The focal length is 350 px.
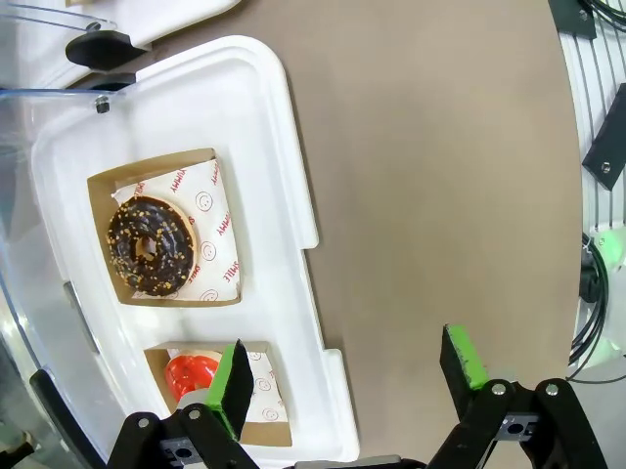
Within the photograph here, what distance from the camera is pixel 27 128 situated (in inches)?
11.55

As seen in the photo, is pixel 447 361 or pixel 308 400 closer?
pixel 447 361

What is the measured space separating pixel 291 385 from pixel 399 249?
0.175 metres

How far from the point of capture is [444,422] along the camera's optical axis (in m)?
0.342

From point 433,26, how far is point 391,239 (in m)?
0.183

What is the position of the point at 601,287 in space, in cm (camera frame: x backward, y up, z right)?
(-37.1, -6.8, 40.3)

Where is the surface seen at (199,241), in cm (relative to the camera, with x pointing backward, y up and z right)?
(-31.0, -0.2, -10.2)

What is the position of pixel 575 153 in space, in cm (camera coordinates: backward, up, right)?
(-24.6, 7.6, 23.4)

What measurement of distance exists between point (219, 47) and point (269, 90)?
0.056 meters

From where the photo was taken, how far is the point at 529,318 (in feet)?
0.966

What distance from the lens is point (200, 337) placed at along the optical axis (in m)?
0.346

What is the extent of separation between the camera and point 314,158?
28.3cm

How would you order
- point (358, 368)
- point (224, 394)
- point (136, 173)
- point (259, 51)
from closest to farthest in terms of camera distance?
1. point (224, 394)
2. point (259, 51)
3. point (136, 173)
4. point (358, 368)

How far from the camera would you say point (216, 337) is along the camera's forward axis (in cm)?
34.2

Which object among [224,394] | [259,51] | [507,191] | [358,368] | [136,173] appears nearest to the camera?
[224,394]

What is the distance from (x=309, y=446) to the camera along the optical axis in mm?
365

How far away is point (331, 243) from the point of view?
302mm

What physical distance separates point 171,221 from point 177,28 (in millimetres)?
168

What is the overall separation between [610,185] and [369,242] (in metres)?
0.370

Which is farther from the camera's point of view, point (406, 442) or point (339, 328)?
point (406, 442)

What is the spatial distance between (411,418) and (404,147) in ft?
0.933

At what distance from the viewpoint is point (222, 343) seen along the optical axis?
341 millimetres
